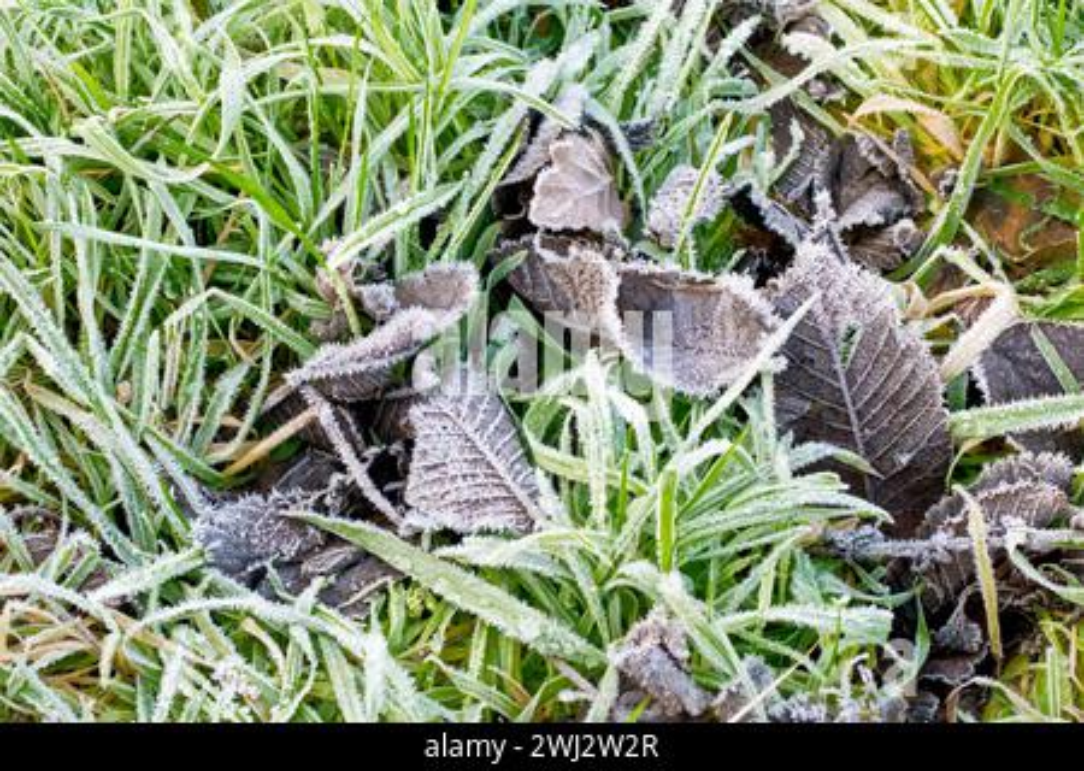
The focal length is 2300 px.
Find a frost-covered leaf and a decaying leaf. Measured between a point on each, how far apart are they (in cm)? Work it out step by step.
Frost-covered leaf: at (466, 591), depth ≈ 58.7 cm
Decaying leaf: at (863, 384), depth ≈ 61.4 cm
Offset across the image ≈ 11.8 cm
Depth offset = 61.4 - 58.7 = 2.7 cm
Straight-line distance = sqrt(offset across the image^2 + depth offset^2) = sqrt(11.8^2 + 2.7^2) = 12.1 cm
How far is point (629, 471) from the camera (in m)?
0.593
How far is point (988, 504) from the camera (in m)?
0.592
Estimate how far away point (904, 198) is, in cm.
67.0
